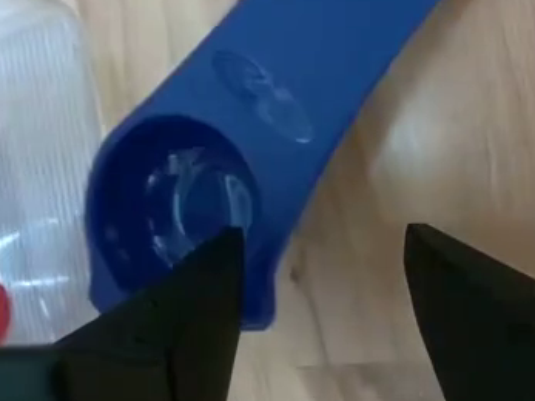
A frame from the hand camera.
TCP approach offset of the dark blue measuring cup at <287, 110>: 0.005 m
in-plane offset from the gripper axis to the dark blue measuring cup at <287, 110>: 0.008 m to the left, 0.030 m up
